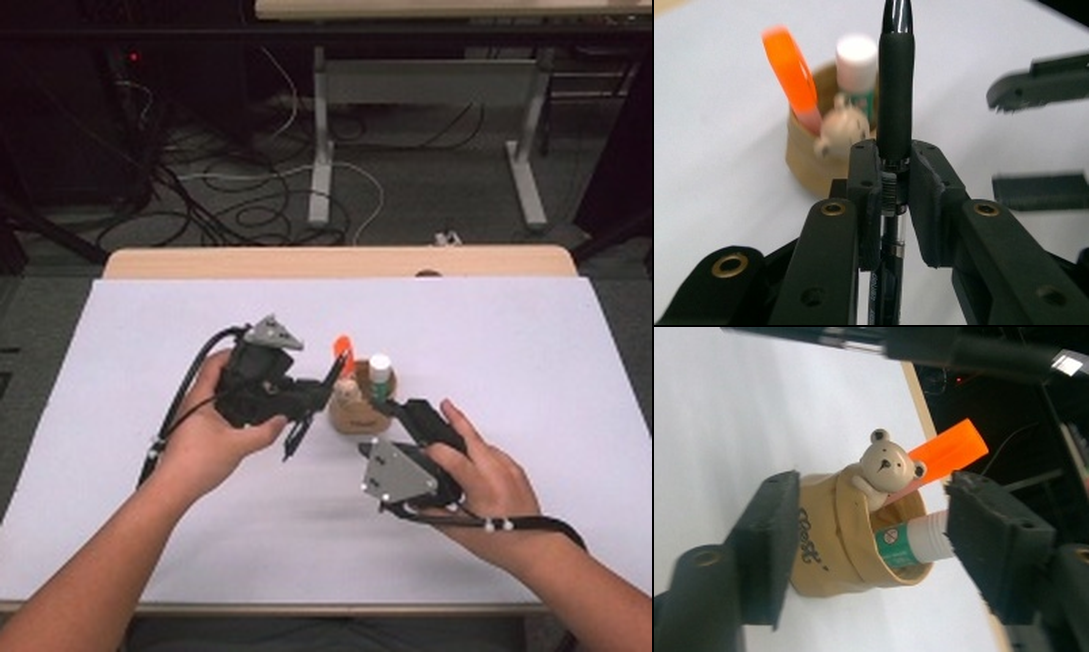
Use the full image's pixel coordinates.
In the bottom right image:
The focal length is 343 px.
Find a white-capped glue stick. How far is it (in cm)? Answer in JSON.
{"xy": [912, 537], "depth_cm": 18.5}
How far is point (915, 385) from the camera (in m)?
0.556
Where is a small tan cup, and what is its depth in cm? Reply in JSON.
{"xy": [825, 541], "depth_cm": 19.0}
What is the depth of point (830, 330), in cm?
11.9
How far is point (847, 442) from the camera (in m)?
0.321
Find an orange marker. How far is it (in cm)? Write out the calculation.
Pixel: (946, 450)
Edges: (921, 445), (941, 478)
Size in pixels = sqrt((941 - 921)^2 + (478 - 445)^2) = 39 px
Physical size: about 2.2 cm
Depth = focal length * physical size / size in pixels = 343 * 2.2 / 39 = 19.3 cm
